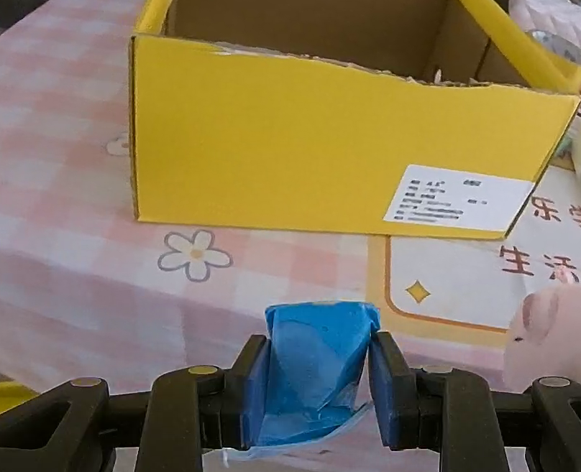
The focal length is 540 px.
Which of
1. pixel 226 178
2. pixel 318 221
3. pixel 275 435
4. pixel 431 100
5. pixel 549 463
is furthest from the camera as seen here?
pixel 318 221

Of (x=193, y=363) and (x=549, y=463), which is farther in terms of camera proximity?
(x=193, y=363)

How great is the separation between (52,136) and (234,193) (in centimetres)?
15.0

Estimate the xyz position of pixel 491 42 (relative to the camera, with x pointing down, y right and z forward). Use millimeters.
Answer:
(-138, 142, 347)

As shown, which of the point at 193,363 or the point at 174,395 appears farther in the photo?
the point at 193,363

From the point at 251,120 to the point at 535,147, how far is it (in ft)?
0.528

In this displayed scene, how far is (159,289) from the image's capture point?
0.892 feet

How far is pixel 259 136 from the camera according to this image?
26.3 centimetres

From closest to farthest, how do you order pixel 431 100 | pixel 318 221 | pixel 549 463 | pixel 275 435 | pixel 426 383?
pixel 549 463 < pixel 426 383 < pixel 275 435 < pixel 431 100 < pixel 318 221

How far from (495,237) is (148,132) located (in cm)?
22.7

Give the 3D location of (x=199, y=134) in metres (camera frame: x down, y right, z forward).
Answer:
(-0.049, -0.045, 0.258)

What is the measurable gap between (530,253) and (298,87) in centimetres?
20.2

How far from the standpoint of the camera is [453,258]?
12.65 inches

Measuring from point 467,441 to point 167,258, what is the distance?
233mm

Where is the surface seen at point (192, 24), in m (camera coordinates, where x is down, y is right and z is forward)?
(-0.168, -0.080, 0.401)

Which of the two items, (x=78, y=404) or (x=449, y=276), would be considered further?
(x=449, y=276)

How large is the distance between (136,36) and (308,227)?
0.149 m

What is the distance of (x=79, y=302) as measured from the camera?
289 millimetres

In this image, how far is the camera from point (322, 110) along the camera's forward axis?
0.254 metres

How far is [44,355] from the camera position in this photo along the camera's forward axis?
1.119ft

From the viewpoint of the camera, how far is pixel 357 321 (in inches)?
5.60

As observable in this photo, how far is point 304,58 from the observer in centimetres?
23.3

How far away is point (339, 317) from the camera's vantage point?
0.144 meters
